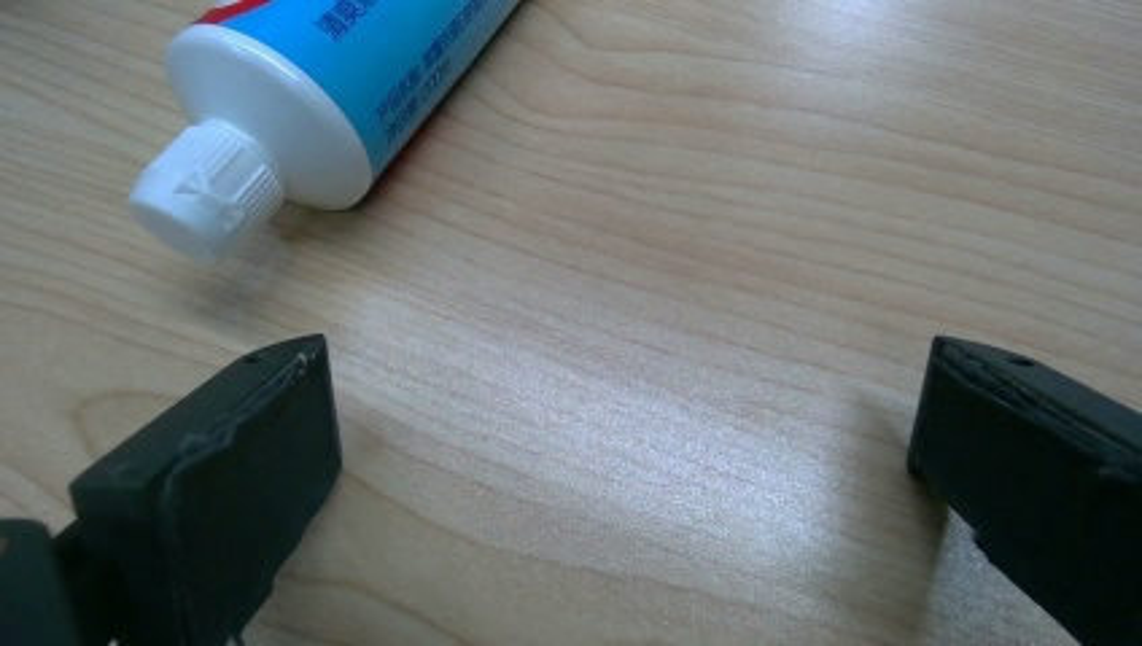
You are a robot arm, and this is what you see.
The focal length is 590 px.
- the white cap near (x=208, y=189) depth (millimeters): 90
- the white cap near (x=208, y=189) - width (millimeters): 21
